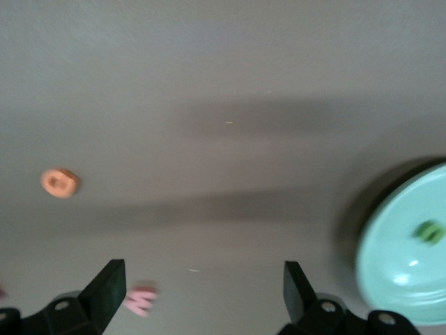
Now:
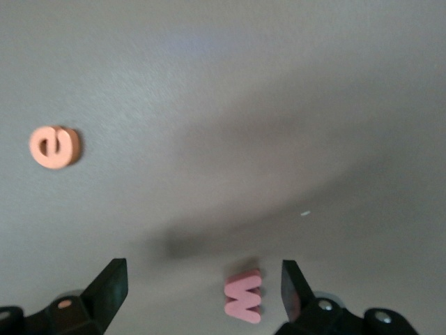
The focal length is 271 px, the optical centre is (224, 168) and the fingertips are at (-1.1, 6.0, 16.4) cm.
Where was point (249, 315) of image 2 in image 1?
[140, 311]
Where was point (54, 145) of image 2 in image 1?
[61, 183]
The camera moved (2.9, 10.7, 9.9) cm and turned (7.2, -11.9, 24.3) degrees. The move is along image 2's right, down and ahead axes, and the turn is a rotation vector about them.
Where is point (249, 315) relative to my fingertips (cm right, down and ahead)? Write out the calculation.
Same point in image 1: (140, 311)
Lens distortion: small
Without the rotation = (140, 311) rotated by (-7.2, 11.9, -24.3) degrees = (270, 366)
Disparity in y = 366 - 315 = 51 px
Pixels from centre = 366 - 168 = 198 px
Depth = (focal length * move down - pixels from centre * move ahead) / disparity = (271 * 10.7 - 198 * 9.9) / 51 = (2899.7 - 1960.2) / 51 = 939.5 / 51 = 18.4 cm
Right of the camera = (x - centre x) * depth / focal length = (249 - 224) * 18.4 / 271 = 1.7 cm
Down from the camera = (y - centre y) * depth / focal length = (315 - 168) * 18.4 / 271 = 10.0 cm
Offset = (right, down, depth) - fingertips = (1.7, 10.0, 18.4) - (-1.1, 6.0, 16.4) = (2.8, 4.0, 2.0) cm
Would the fingertips close on that exact spot? no
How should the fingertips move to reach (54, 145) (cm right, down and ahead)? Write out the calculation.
Same point in image 1: (61, 183)
Lens distortion: small
Without the rotation = (61, 183) rotated by (-7.2, 11.9, -24.3) degrees = (151, 265)
Disparity in y = 265 - 145 = 120 px
Pixels from centre = 265 - 168 = 97 px
Depth = (focal length * move down - pixels from centre * move ahead) / disparity = (271 * 10.7 - 97 * 9.9) / 120 = (2899.7 - 960.3) / 120 = 1939.4 / 120 = 16.2 cm
Right of the camera = (x - centre x) * depth / focal length = (54 - 224) * 16.2 / 271 = -10.2 cm
Down from the camera = (y - centre y) * depth / focal length = (145 - 168) * 16.2 / 271 = -1.4 cm
Offset = (right, down, depth) - fingertips = (-10.2, -1.4, 16.2) - (-1.1, 6.0, 16.4) = (-9.1, -7.4, -0.2) cm
Would the fingertips close on that exact spot? no
